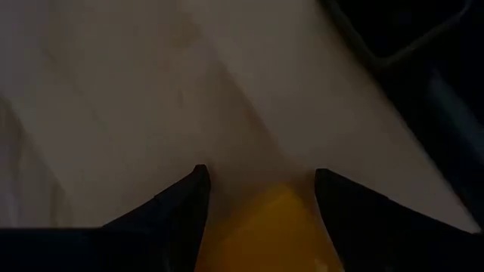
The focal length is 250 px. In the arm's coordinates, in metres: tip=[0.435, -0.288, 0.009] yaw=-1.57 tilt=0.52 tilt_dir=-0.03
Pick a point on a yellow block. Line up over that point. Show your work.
Yellow block: at (264, 226)
Going straight down, the gripper lands at: (266, 180)
Gap right in the picture ≈ -0.001 m
Gap up in the picture ≈ -0.019 m
Picture right, in the arm's axes = (cos(yaw), sin(yaw)) = (cos(-1.57), sin(-1.57)) = (0.001, -1.000)
Picture up, in the arm's axes = (-sin(yaw), cos(yaw)) = (1.000, 0.001)
Move = gap right * picture right + gap up * picture up = -0.001 * (0.001, -1.000) + (-0.019) * (1.000, 0.001) = (-0.019, 0.001) m
Target = tip + move = (0.435, -0.288) + (-0.019, 0.001) = (0.416, -0.287) m
Distance to move = sqrt((-0.019)^2 + 0.001^2) = 0.019 m
Lined up before moving (within 0.02 m)? 0.019 < 0.02, so yes
